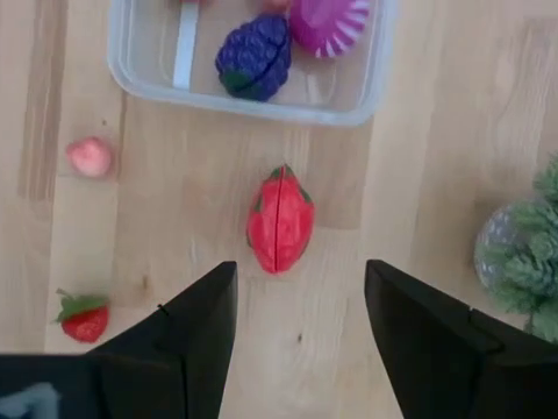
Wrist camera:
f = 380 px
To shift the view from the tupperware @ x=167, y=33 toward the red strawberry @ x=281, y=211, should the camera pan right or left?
right
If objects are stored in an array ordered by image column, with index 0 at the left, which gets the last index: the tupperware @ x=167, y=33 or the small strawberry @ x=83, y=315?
the tupperware
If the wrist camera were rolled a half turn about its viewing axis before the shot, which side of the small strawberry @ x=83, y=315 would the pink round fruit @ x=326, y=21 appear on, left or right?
left
